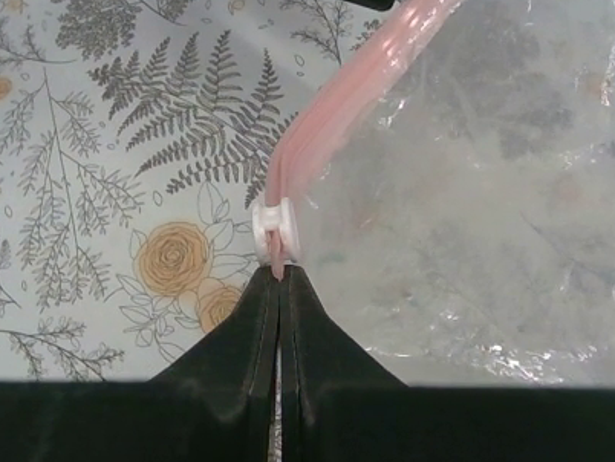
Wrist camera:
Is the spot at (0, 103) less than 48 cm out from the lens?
yes
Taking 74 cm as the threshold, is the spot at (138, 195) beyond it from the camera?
no
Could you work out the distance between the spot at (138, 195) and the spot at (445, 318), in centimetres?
17.1 cm
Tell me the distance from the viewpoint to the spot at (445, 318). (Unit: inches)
10.6 in
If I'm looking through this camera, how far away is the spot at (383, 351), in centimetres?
26.9 cm
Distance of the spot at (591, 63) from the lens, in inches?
11.8 in
